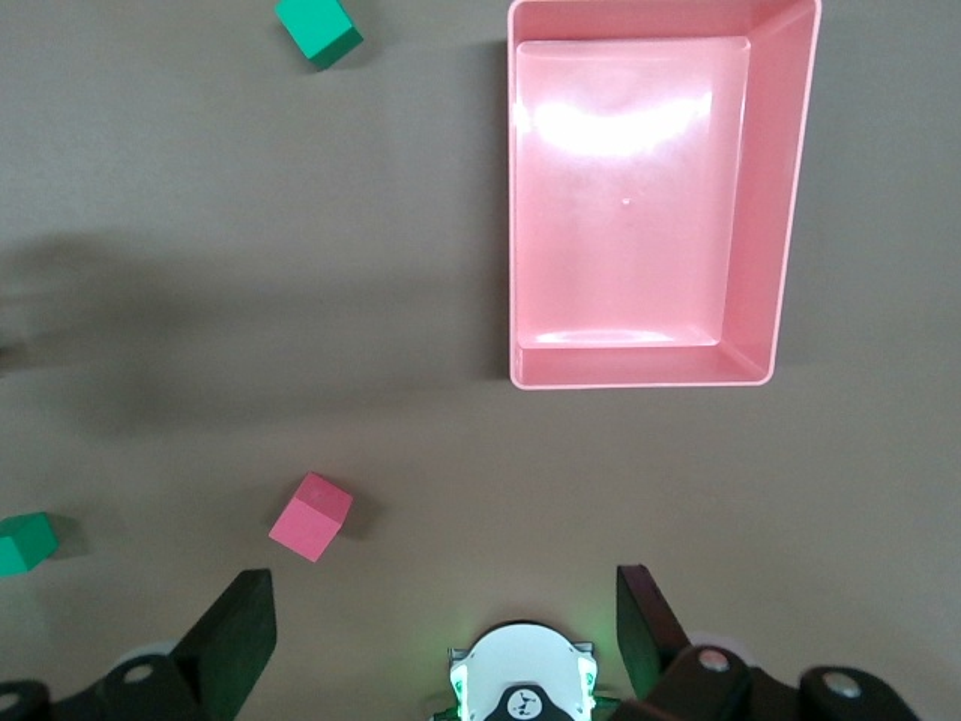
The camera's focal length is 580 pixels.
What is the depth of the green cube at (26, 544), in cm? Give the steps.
Real span ≈ 6.7 cm
Edge pixels: (21, 515), (31, 570)
Span in pixels = √((31 - 21)² + (570 - 515)²) = 56 px
Distance = focal length · real span / span in pixels = 580 · 6.7 / 56 = 69.4 cm
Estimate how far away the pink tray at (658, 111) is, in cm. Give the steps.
Real span ≈ 25.4 cm
Edge pixels: (511, 194), (795, 194)
Span in pixels = 795 - 511 = 284 px
Distance = focal length · real span / span in pixels = 580 · 25.4 / 284 = 51.9 cm
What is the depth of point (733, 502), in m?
0.681
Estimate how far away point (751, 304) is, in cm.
55.6
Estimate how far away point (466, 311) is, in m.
0.615
